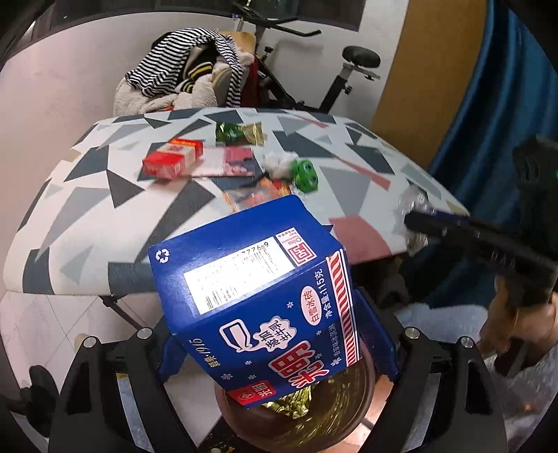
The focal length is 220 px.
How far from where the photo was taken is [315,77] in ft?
3.713

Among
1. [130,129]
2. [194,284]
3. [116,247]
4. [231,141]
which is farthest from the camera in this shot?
[130,129]

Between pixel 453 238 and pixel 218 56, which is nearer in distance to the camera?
pixel 453 238

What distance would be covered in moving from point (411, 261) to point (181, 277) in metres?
0.937

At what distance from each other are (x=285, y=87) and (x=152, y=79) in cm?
94.0

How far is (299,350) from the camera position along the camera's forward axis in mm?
88

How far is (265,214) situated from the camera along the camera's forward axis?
9.8cm

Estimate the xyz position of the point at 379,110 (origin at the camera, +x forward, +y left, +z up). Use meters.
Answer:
(0.657, -0.389, 0.460)

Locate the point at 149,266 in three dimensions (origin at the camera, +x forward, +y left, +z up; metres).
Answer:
(0.194, 0.134, -0.036)

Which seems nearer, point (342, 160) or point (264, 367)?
point (264, 367)

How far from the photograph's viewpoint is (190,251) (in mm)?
87

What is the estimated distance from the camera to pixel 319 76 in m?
1.115

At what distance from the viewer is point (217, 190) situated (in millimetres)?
289

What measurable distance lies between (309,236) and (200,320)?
0.055 meters

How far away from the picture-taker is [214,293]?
0.246ft

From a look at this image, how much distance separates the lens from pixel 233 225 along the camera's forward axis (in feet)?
0.312

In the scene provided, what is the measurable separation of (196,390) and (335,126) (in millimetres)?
906
